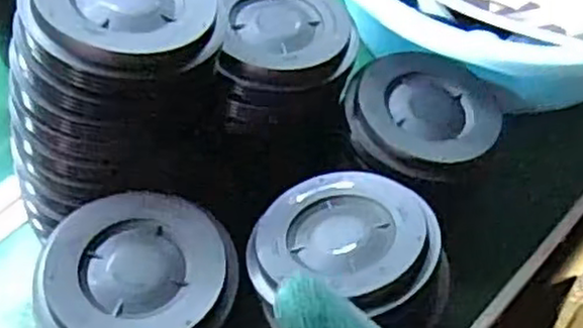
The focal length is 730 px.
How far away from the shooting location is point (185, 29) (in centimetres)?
44.1

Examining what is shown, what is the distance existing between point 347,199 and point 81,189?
0.189 metres

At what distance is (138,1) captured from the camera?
455mm

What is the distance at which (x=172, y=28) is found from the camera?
0.441 m

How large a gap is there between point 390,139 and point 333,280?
0.126m

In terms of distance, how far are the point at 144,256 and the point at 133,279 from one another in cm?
1.6

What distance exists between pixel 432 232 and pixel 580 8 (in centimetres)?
25.4

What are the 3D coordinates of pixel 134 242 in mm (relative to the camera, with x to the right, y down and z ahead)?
(-100, 50, 467)

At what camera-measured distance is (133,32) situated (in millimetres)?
437

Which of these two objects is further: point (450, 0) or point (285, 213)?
point (450, 0)

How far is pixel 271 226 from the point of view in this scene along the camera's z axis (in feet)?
1.562

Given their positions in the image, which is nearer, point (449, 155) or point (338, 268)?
point (338, 268)

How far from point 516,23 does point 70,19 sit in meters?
0.353

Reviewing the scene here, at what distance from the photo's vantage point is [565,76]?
538mm

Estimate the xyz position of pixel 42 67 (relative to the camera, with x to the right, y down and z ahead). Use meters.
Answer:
(-0.150, -0.058, 0.443)

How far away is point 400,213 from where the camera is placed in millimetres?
465

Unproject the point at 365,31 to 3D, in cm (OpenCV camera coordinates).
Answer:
(5.7, -10.3, 56.2)

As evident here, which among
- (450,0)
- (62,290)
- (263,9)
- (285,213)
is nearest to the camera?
(62,290)

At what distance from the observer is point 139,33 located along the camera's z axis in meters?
0.437

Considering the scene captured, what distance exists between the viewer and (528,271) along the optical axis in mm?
570

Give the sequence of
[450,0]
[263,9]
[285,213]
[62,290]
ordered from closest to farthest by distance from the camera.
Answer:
[62,290]
[285,213]
[263,9]
[450,0]

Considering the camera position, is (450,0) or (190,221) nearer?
(190,221)
